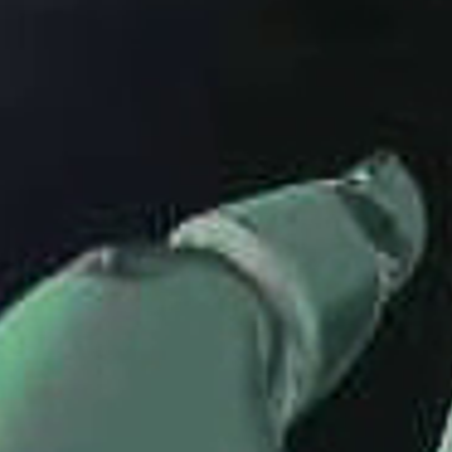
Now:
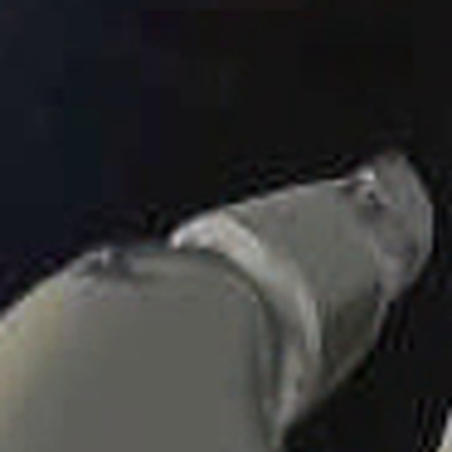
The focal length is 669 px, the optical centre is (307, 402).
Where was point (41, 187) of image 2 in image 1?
[78, 147]
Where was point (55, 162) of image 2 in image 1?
[93, 123]
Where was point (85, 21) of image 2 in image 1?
out of view
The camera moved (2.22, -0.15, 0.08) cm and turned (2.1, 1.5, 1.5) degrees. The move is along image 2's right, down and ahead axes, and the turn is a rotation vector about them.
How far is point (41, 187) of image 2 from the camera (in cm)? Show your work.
Same point in image 1: (78, 147)
Lens distortion: too large to triangulate
Depth by eye ≈ 80.6 cm
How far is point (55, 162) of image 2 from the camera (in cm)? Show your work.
Same point in image 1: (93, 123)
Lens distortion: too large to triangulate
Depth by eye ≈ 80.9 cm
